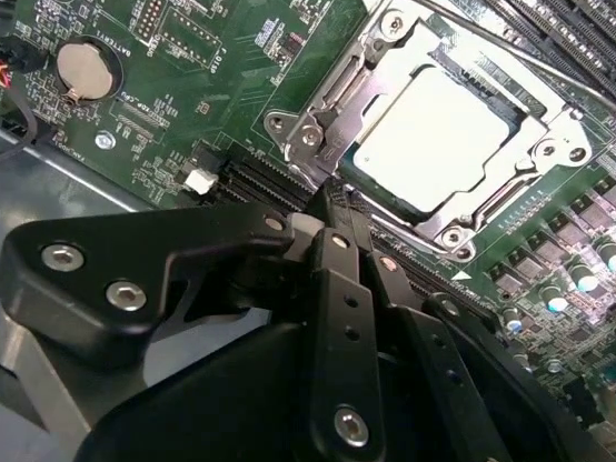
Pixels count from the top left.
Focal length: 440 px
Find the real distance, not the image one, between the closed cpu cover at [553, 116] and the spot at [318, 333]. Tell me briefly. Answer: Roughly 123 millimetres in a straight line.
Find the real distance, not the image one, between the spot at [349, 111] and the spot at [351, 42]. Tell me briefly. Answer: Roughly 22 millimetres in a straight line.
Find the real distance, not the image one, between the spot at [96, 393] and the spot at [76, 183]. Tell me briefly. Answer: Roughly 134 millimetres in a straight line.
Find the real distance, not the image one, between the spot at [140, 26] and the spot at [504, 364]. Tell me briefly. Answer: Roughly 153 millimetres in a straight line.
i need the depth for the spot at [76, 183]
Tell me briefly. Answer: I'd say 176 millimetres.
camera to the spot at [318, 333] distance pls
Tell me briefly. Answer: Somewhere near 79 millimetres.
